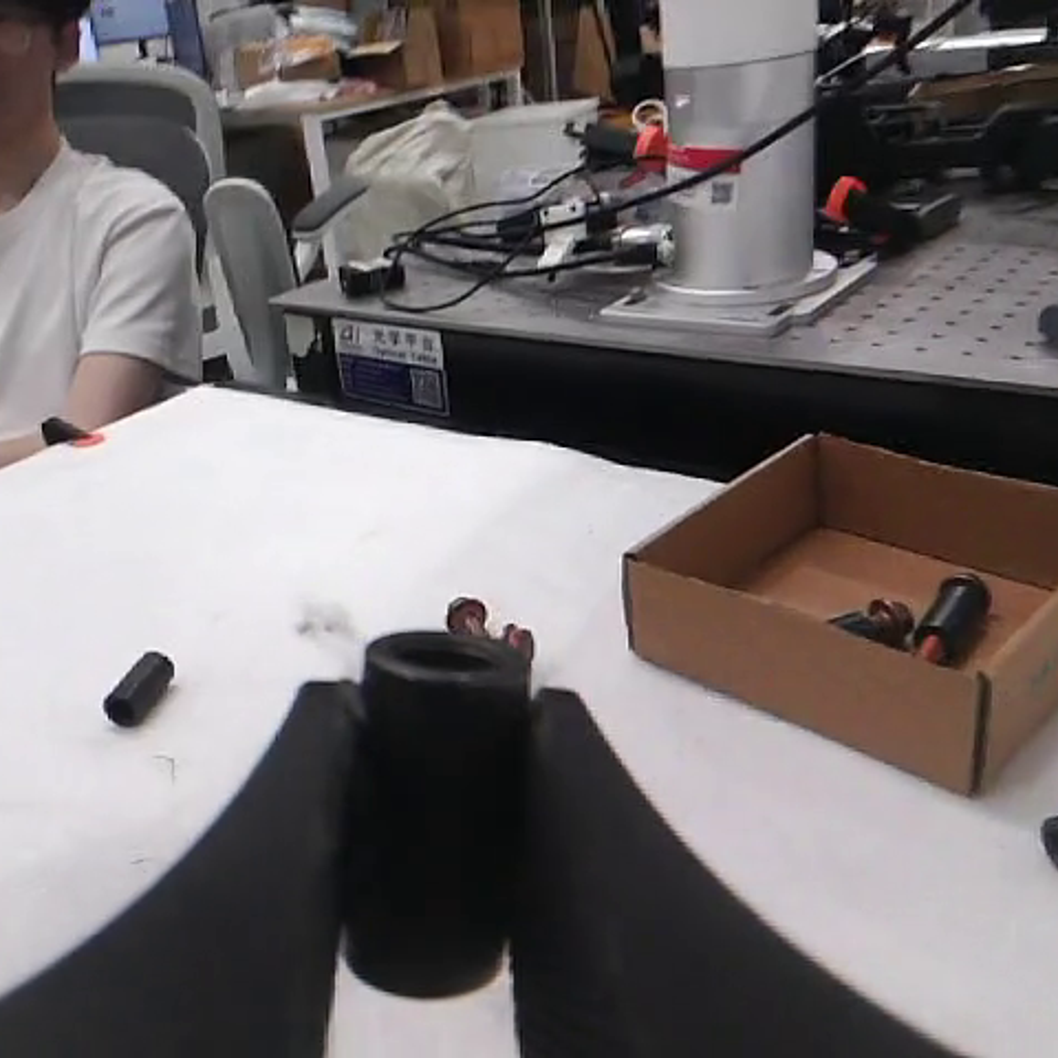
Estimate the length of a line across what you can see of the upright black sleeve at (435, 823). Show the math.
True size ≈ 3.6 cm
Edges: (418, 997), (454, 635)
Size in the image = √((454 - 418)² + (997 - 635)²) = 364 px
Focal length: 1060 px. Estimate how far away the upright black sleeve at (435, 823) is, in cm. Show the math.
Depth = focal length · true size / size in the image = 1060 · 3.6 / 364 = 10.5 cm
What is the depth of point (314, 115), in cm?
356.6
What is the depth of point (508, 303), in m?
0.813
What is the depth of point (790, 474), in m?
0.528
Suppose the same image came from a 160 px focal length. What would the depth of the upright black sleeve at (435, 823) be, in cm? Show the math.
Depth = focal length · true size / size in the image = 160 · 3.6 / 364 = 1.6 cm
